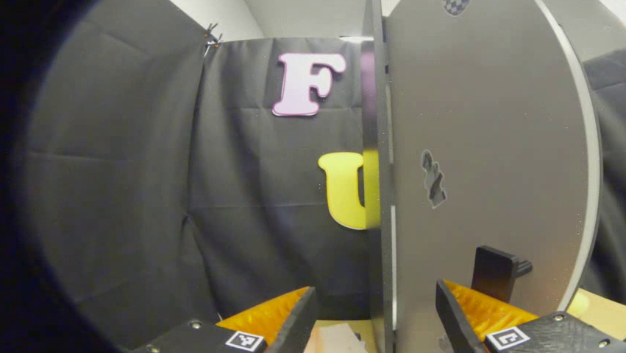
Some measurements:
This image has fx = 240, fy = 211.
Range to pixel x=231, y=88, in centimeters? 80.5
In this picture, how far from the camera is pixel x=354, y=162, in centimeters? 78.0
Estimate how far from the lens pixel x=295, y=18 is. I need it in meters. 1.802
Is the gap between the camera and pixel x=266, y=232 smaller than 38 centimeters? nope
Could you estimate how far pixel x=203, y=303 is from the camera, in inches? 24.3
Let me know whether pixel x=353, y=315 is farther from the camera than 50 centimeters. yep
